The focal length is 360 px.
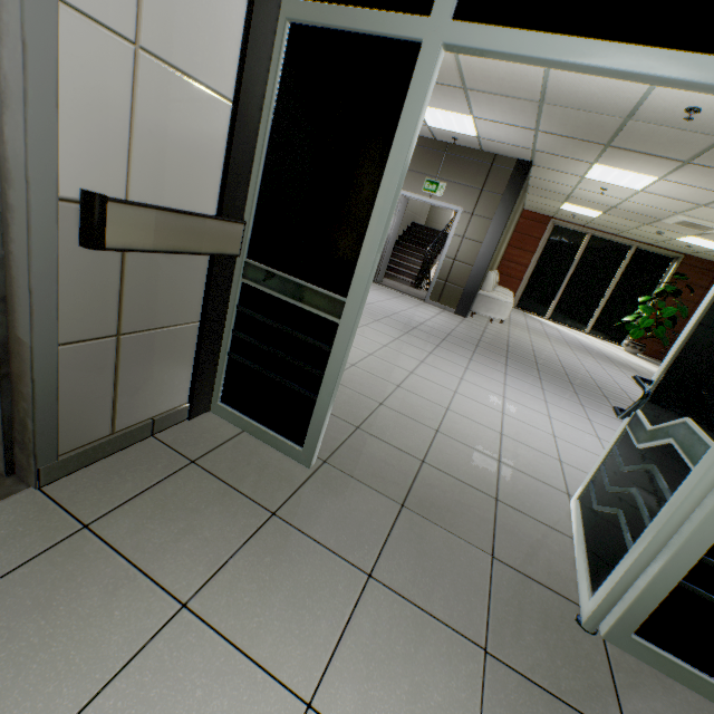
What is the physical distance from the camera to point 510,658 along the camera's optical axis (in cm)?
136

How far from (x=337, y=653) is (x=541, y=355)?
267 inches

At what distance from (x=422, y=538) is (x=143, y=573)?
47.4 inches

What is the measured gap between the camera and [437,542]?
1779 millimetres

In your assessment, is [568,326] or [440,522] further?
[568,326]

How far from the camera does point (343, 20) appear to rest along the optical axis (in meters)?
1.42

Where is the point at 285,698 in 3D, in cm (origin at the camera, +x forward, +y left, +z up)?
(105, 21, -101)

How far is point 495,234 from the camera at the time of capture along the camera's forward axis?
752cm

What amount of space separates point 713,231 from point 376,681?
34.2 feet

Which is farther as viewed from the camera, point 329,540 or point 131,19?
point 329,540

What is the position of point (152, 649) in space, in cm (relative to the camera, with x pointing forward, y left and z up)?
(107, 61, -87)

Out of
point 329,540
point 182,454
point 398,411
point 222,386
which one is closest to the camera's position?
point 329,540

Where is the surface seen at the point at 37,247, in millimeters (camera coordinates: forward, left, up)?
(1097, 982, 338)

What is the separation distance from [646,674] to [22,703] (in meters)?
2.15

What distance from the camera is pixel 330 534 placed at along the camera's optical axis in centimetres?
163

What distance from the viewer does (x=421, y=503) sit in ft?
6.57

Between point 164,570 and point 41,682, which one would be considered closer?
point 41,682

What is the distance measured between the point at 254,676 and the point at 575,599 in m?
1.51

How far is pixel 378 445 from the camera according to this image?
2.41 meters

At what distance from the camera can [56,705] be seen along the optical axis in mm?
908

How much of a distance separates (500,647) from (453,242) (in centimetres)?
764

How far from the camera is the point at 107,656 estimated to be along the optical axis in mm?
1022

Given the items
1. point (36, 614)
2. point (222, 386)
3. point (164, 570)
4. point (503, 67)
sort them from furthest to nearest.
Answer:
1. point (503, 67)
2. point (222, 386)
3. point (164, 570)
4. point (36, 614)
